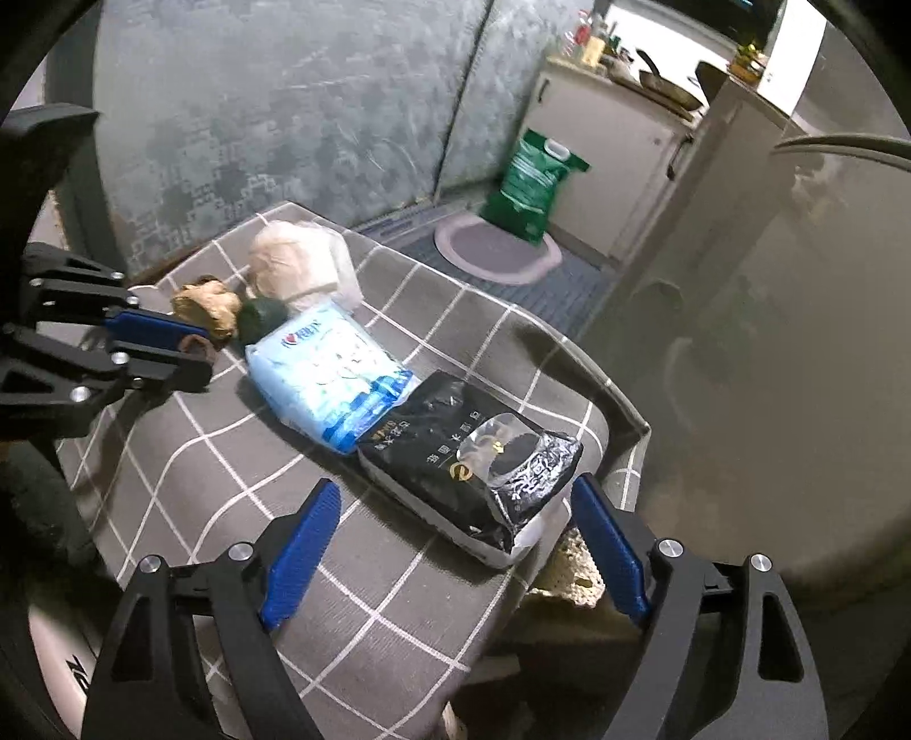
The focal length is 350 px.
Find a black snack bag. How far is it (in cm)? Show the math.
Location: (456, 448)
Opposite edges: (382, 417), (545, 503)
Size in the image = √((545 − 382)² + (503 − 417)²) = 184 px
True size ≈ 6.9 cm
Depth = focal length × true size ÷ size in the image = 350 × 6.9 ÷ 184 = 13.1 cm
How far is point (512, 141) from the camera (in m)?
1.222
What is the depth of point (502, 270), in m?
1.076
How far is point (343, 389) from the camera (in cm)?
14.1
